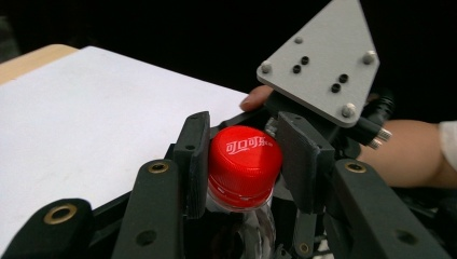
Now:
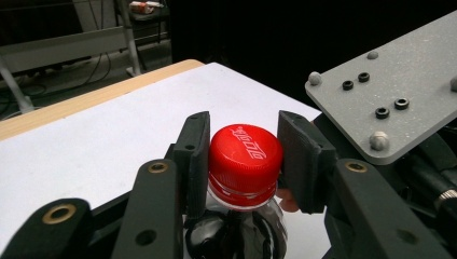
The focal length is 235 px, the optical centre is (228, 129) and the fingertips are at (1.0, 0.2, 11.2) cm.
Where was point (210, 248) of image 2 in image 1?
[205, 221]
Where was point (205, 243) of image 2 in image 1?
[203, 218]
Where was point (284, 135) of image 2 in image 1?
[247, 114]
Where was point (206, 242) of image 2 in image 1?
[204, 218]
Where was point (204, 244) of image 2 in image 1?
[202, 218]
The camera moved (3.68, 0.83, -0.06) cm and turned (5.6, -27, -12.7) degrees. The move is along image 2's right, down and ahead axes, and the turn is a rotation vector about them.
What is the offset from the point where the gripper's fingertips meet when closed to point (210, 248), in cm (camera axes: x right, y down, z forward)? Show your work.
Match in image 1: (205, 221)
Lens distortion: small
Without the rotation = (205, 221) rotated by (-5.6, 27, 12.7) degrees = (295, 259)
Shift in x = 295 − 210 = 85 px
Pixels from centre = 295 − 228 = 67 px
Depth = (focal length × move right − pixels from centre × move ahead) / shift = (235 × 3.68 − 67 × (-0.06)) / 85 = (864.8 − (-4.02)) / 85 = 868.82 / 85 = 10.2 cm
Right of the camera = (x − centre x) × depth / focal length = (210 − 228) × 10.2 / 235 = -0.8 cm
Down from the camera = (y − centre y) × depth / focal length = (248 − 129) × 10.2 / 235 = 5.2 cm
Offset = (right, down, depth) − fingertips = (-0.8, 5.2, 10.2) − (1.0, 0.2, 11.2) = (-1.8, 5.0, -1.0) cm
If I closed now, would that point be between the fingertips? no
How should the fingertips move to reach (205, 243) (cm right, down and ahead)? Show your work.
Match in image 1: (203, 218)
Lens distortion: small
Without the rotation = (203, 218) rotated by (-5.6, 27, 12.7) degrees = (294, 255)
Shift in x = 294 − 205 = 89 px
Pixels from centre = 294 − 228 = 66 px
Depth = (focal length × move right − pixels from centre × move ahead) / shift = (235 × 3.68 − 66 × (-0.06)) / 89 = (864.8 − (-3.96)) / 89 = 868.76 / 89 = 9.8 cm
Right of the camera = (x − centre x) × depth / focal length = (205 − 228) × 9.8 / 235 = -1.0 cm
Down from the camera = (y − centre y) × depth / focal length = (243 − 129) × 9.8 / 235 = 4.8 cm
Offset = (right, down, depth) − fingertips = (-1.0, 4.8, 9.8) − (1.0, 0.2, 11.2) = (-2.0, 4.6, -1.4) cm
If I closed now, would that point be between the fingertips? no
